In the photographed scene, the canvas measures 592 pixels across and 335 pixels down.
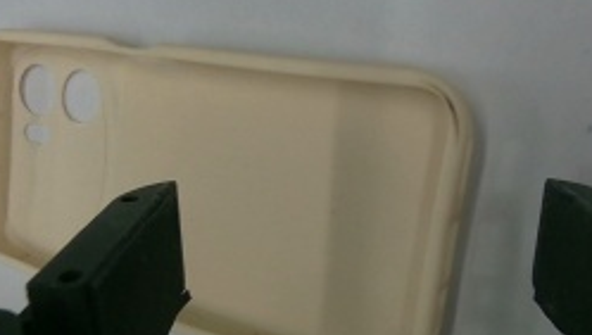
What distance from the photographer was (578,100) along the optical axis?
114mm

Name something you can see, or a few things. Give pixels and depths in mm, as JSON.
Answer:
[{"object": "beige phone case", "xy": [219, 212], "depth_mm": 160}]

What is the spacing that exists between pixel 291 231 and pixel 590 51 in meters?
0.09

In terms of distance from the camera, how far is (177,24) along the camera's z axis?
16.3 centimetres

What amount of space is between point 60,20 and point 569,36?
16.3 centimetres

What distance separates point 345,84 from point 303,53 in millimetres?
16

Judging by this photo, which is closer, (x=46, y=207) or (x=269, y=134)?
(x=269, y=134)

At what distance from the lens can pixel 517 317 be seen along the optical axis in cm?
12.3

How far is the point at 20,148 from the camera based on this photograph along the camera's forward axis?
0.20 meters

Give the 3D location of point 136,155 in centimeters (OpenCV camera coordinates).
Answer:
(-5.3, -0.4, 17.4)

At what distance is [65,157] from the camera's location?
7.45 inches

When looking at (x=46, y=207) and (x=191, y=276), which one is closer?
(x=191, y=276)

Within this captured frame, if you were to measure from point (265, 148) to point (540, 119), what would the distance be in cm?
7.4

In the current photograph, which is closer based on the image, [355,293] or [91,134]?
[355,293]

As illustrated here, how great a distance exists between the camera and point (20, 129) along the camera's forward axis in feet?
0.65

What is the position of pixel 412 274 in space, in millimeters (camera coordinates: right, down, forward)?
(31, 28, 134)

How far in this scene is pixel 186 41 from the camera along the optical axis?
162 millimetres

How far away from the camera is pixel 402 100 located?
13.2 centimetres
